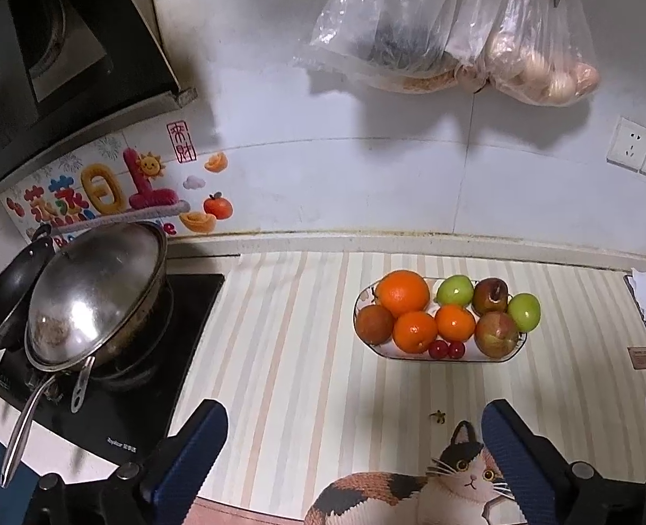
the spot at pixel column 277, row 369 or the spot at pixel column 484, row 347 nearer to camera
It's the spot at pixel column 484, row 347.

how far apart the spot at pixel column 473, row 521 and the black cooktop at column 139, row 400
Approximately 52.9 cm.

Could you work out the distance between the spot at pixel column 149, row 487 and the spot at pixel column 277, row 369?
Roughly 41.8 cm.

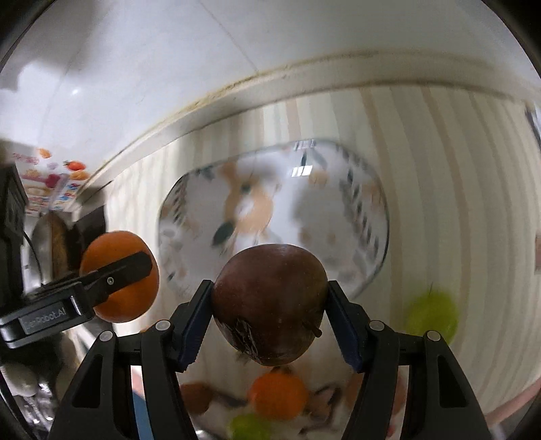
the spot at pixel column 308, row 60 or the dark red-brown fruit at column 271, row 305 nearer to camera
It's the dark red-brown fruit at column 271, row 305.

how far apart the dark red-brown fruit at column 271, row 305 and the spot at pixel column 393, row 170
Approximately 17.7 cm.

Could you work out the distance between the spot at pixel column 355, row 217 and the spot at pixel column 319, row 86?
Roughly 16.5 cm.

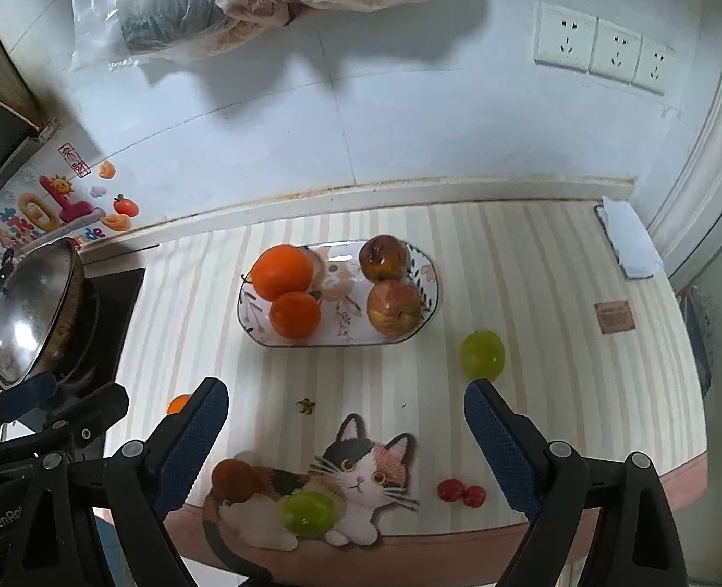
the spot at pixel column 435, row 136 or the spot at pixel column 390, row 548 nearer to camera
It's the spot at pixel column 390, row 548.

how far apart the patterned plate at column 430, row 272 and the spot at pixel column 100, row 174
Approximately 58.7 cm.

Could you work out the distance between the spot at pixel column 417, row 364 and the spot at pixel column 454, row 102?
Roughly 34.3 cm.

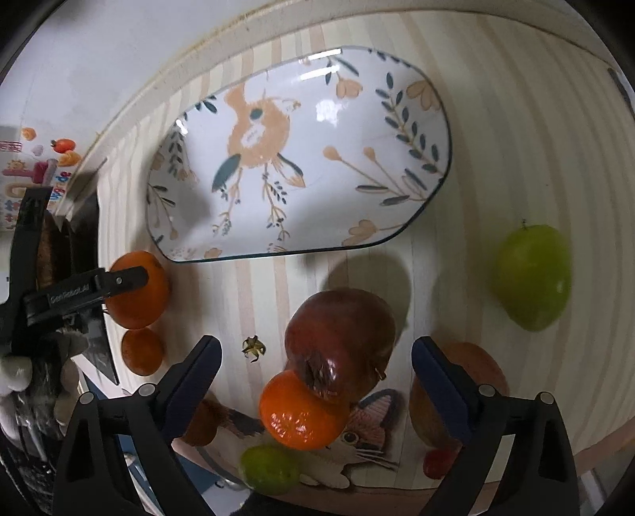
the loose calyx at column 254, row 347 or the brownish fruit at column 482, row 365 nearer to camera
It's the brownish fruit.

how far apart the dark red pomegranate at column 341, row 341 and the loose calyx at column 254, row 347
Approximately 11.2 cm.

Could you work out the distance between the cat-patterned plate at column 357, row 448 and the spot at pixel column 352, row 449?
Roughly 0.5 cm.

